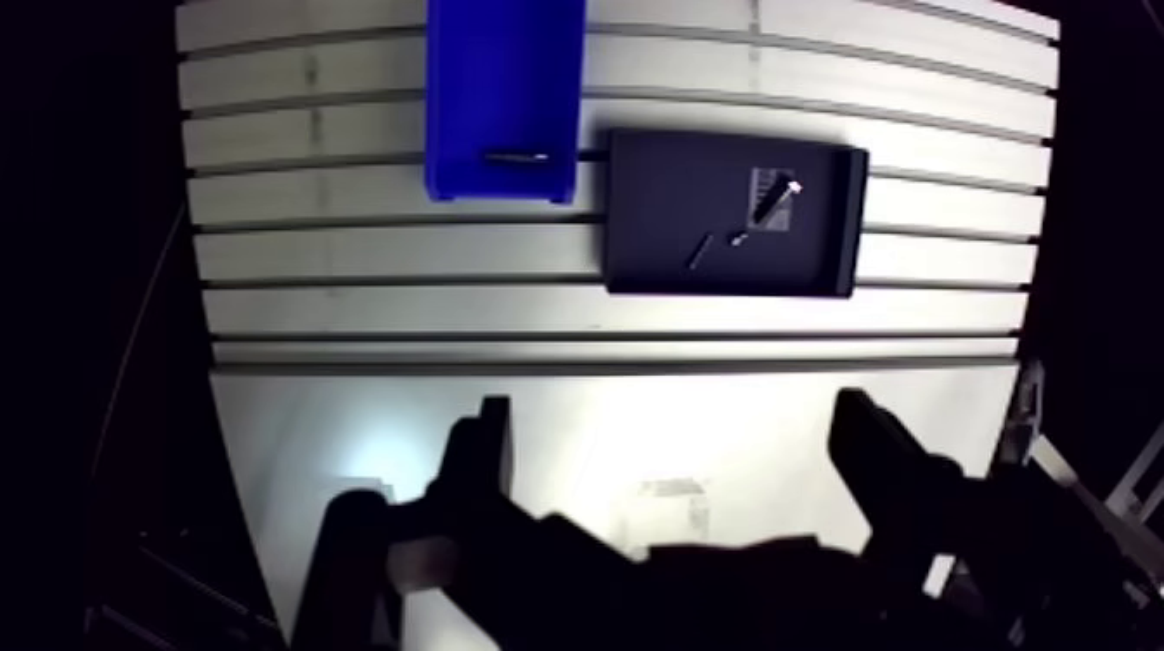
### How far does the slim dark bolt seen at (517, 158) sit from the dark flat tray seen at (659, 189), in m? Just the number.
0.113

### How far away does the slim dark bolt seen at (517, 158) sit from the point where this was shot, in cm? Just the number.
49.0

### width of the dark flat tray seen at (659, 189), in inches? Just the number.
5.1

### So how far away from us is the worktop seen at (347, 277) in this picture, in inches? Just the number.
21.0

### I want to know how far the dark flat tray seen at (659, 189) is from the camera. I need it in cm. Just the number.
50.7

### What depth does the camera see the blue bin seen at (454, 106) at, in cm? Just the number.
47.6

